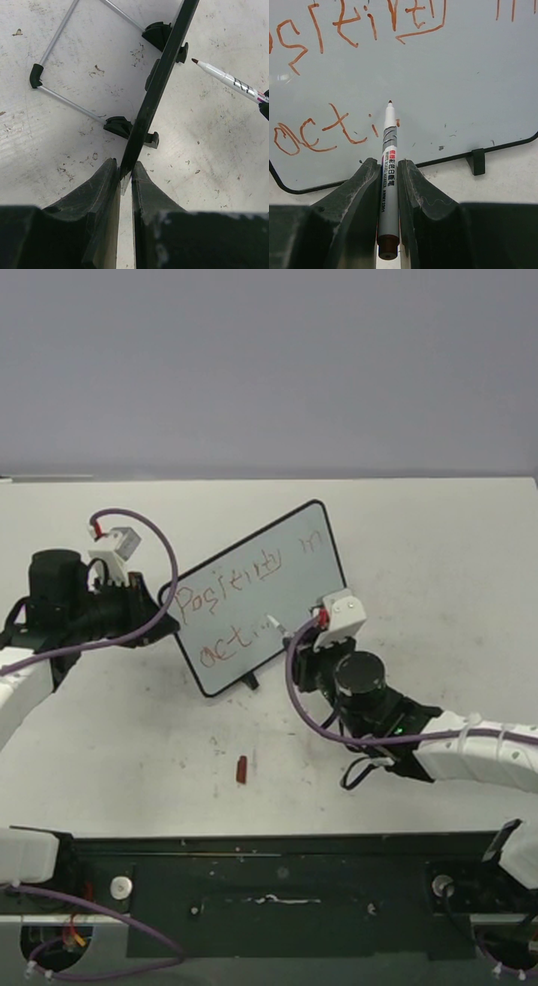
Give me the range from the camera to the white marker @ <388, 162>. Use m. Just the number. 0.146
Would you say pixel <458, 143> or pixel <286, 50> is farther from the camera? pixel <458, 143>
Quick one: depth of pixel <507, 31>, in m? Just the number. 0.203
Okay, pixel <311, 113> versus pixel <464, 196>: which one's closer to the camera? pixel <311, 113>
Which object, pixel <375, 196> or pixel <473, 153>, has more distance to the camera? pixel <473, 153>
